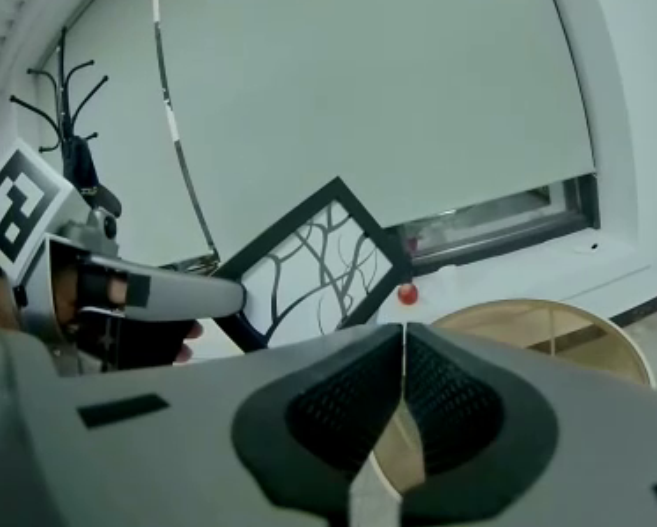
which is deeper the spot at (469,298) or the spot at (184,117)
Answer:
The spot at (184,117)
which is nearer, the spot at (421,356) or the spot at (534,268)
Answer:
The spot at (421,356)
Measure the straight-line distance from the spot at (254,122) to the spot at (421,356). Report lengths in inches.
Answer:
43.3 inches
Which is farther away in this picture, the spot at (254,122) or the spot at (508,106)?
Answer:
The spot at (254,122)
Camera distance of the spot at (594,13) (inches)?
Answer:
11.9 inches
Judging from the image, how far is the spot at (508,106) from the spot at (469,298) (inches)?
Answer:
27.7 inches
